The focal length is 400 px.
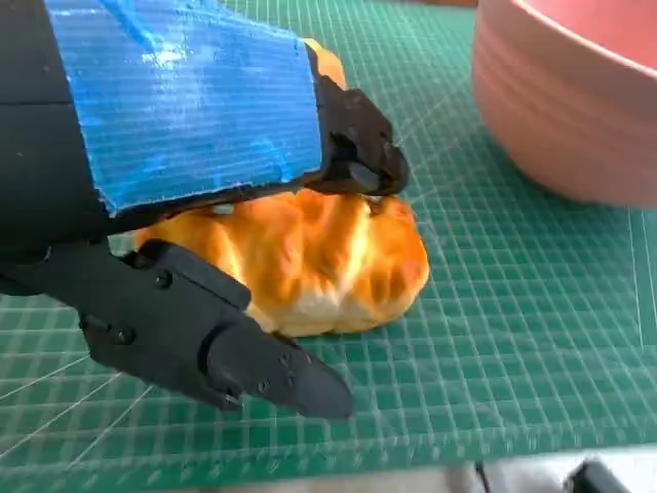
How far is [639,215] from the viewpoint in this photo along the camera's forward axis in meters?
0.238

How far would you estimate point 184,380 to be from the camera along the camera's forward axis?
80 millimetres

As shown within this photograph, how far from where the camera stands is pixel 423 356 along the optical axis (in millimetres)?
160

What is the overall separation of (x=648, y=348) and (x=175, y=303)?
0.202m

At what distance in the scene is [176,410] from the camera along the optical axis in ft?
0.444

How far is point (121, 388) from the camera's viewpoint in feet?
0.451

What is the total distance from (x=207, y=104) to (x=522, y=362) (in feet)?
0.515

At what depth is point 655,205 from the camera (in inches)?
7.87

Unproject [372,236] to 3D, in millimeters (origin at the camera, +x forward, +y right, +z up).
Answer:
(140, 16, 4)

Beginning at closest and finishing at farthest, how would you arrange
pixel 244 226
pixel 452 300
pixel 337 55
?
pixel 244 226
pixel 452 300
pixel 337 55

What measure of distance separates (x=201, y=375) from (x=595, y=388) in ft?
0.522

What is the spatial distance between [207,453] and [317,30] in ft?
1.093

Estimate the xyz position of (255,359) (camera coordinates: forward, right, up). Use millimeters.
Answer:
(87, -16, -24)

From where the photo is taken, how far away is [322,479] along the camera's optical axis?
0.129m

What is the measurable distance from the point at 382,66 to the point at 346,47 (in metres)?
0.037

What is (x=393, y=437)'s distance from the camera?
139mm

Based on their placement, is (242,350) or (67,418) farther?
(67,418)

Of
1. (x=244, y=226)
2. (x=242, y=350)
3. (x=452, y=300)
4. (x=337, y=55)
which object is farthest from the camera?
(x=337, y=55)

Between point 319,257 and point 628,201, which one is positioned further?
point 628,201

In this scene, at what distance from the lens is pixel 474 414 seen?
0.148 meters

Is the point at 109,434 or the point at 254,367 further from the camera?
the point at 109,434

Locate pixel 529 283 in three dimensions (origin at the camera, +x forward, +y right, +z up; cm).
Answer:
(19.2, 9.7, -1.7)

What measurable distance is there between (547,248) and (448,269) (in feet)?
0.203
